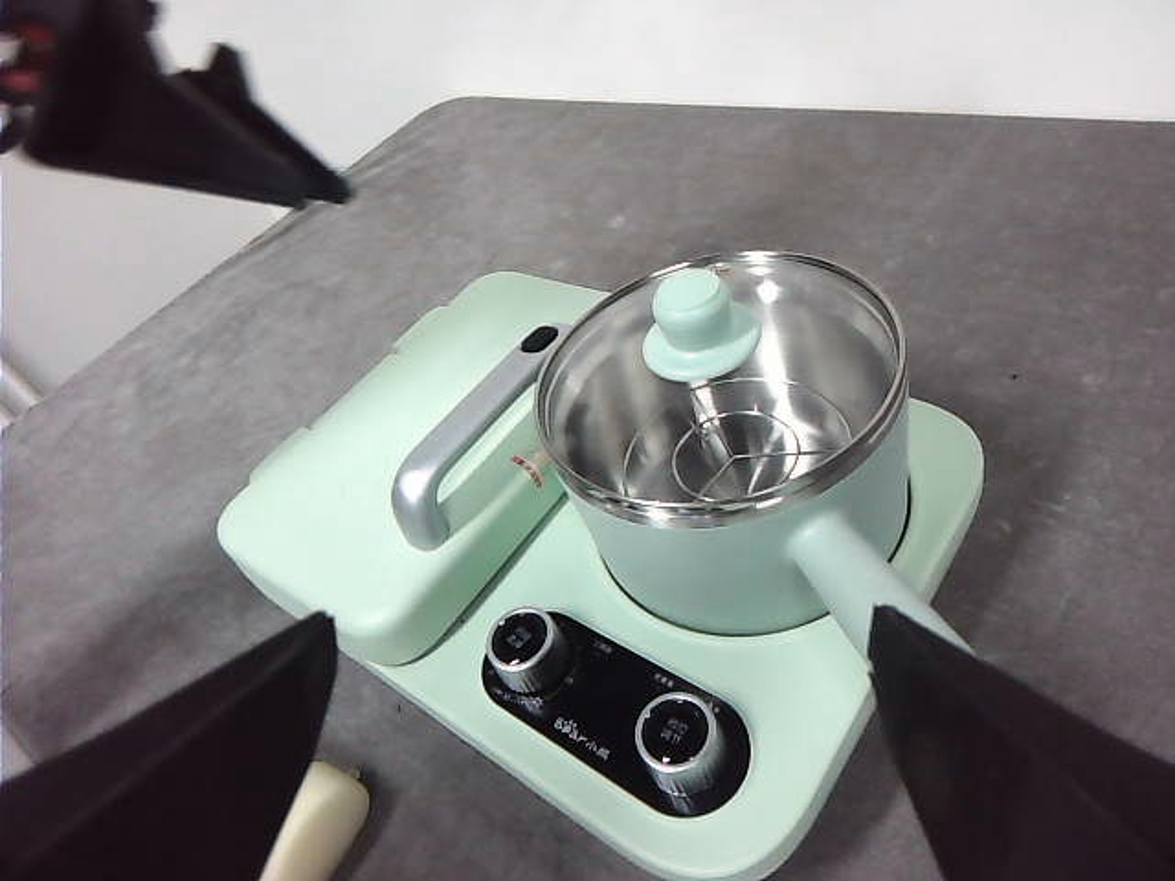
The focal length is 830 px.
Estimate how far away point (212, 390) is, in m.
0.73
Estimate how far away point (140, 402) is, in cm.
75.1
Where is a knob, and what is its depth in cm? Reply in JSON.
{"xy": [527, 650], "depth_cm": 36.4}
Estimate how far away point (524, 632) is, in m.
0.37
